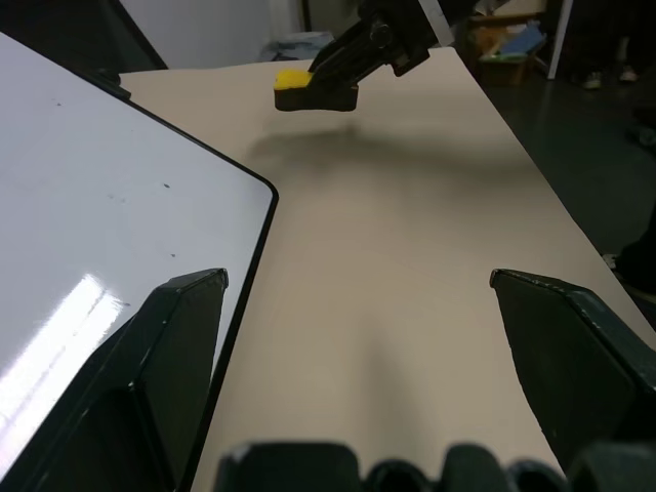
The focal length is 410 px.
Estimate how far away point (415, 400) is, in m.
0.164
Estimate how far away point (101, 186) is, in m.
0.190
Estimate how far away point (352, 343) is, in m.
0.188
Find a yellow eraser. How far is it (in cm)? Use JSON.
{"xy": [288, 79], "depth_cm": 31.7}
